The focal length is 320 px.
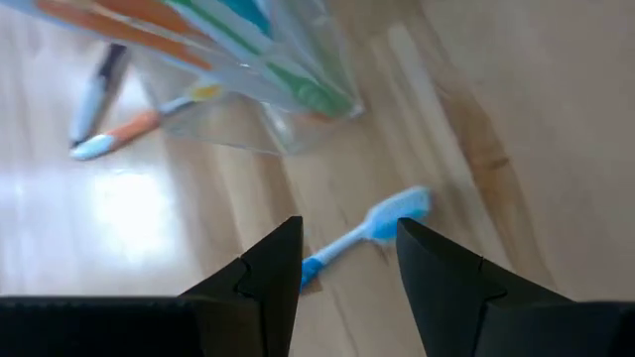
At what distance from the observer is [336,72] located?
173 millimetres

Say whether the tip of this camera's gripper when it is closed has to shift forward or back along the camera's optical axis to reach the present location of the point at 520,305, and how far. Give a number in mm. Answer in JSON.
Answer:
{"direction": "back", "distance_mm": 55}

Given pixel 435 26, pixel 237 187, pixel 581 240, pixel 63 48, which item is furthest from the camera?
pixel 63 48

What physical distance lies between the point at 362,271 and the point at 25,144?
0.364 metres

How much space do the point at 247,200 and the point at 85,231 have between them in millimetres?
171

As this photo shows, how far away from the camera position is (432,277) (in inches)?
3.09

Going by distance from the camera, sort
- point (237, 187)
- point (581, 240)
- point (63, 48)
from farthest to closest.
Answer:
point (63, 48) → point (237, 187) → point (581, 240)

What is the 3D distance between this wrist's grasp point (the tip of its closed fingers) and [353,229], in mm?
54

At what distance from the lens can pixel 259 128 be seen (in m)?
0.194

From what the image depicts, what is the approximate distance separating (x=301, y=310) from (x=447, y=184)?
0.330 ft

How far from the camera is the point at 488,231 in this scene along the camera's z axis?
136 mm

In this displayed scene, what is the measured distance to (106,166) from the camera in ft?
0.847

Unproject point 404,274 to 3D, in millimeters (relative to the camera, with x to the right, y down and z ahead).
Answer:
(26, 28, 98)

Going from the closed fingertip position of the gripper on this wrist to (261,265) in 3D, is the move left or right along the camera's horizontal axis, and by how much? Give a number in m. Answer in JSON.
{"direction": "left", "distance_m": 0.023}

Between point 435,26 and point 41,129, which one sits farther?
point 41,129

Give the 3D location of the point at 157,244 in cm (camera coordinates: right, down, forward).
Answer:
(-11.5, 4.5, 22.6)

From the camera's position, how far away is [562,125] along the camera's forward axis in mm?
127

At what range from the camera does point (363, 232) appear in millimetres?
159

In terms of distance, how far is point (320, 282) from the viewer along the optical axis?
0.555 feet

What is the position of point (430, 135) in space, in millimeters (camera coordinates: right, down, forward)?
(52, -21, 149)

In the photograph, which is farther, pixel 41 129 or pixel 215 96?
pixel 41 129

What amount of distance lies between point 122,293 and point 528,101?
28.4 cm

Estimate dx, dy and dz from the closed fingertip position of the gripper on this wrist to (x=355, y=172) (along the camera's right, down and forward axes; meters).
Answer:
(0.008, -0.024, 0.055)

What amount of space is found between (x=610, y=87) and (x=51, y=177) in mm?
401

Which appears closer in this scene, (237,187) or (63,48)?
(237,187)

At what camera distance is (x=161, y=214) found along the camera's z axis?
227 mm

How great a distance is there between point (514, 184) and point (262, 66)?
117 millimetres
